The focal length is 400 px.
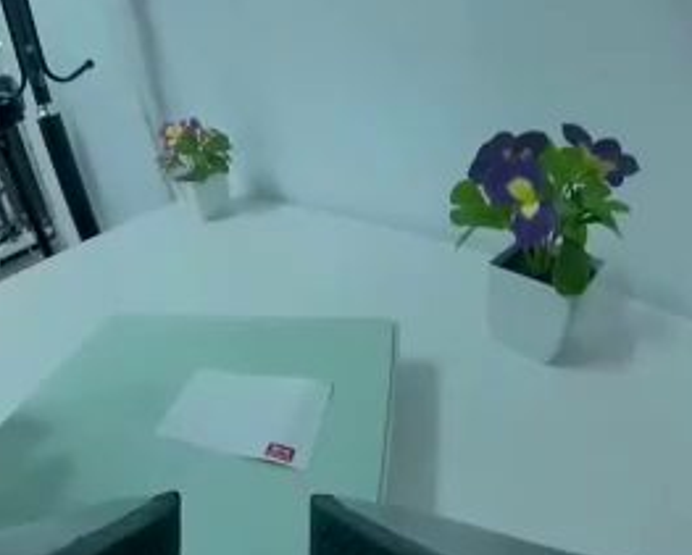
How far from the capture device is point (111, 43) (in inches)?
28.63

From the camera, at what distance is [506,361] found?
28.9 centimetres

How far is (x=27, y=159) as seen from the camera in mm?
1015

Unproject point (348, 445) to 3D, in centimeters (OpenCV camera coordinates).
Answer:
(0.3, 8.0, 18.3)

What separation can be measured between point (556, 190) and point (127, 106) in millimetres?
913

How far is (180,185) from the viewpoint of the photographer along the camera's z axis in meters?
0.550

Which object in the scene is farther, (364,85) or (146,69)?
(146,69)

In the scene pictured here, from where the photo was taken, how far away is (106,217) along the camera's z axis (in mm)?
1188

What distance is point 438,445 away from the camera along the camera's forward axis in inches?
9.14

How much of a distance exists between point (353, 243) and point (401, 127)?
14.3 centimetres

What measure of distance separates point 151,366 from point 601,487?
28.6cm

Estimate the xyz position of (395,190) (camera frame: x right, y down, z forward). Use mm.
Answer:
(62, -104, 485)

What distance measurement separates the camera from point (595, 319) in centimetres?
32.5

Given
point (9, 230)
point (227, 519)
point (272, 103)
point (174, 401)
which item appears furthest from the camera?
point (9, 230)

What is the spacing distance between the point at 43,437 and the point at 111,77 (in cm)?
92.6

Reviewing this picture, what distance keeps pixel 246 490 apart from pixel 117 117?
1.006 metres

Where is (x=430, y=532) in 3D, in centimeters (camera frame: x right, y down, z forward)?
(2.2, 5.9, 8.5)

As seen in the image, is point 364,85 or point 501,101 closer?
point 501,101

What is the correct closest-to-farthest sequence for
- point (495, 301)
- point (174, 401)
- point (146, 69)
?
point (174, 401) → point (495, 301) → point (146, 69)

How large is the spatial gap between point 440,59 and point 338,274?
0.802 ft

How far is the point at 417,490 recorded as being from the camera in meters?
0.206

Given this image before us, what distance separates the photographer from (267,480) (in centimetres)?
16.7
